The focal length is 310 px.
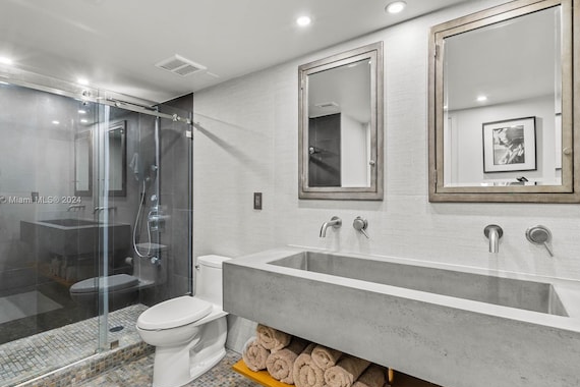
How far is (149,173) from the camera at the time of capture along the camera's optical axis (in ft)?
8.78

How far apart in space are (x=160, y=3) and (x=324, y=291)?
5.17ft

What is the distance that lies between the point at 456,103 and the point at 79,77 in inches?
105

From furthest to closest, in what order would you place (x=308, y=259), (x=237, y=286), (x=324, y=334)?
(x=308, y=259), (x=237, y=286), (x=324, y=334)

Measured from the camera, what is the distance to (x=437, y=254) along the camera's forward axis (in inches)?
62.2

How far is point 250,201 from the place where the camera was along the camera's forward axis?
233cm

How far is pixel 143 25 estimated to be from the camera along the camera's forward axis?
1701 millimetres

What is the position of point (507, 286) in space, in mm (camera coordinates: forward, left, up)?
(1359, -938, -405)

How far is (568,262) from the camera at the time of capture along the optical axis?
51.5 inches

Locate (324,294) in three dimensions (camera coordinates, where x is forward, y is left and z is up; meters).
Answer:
(1.22, -0.13, -0.40)

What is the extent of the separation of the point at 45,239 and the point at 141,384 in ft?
4.10

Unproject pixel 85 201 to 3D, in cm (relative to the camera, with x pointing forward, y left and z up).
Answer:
(223, 154, -6)

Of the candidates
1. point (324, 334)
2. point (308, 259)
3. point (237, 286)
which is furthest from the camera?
point (308, 259)

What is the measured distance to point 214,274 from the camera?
92.3 inches

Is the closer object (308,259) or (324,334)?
(324,334)

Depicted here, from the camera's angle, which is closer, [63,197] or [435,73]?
[435,73]

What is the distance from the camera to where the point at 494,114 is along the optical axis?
1479 mm

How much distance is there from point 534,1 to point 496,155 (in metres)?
0.66

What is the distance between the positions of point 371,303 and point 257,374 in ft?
2.59

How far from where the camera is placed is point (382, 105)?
175cm

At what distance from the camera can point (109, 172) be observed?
2.31 m

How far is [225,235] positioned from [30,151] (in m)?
1.48
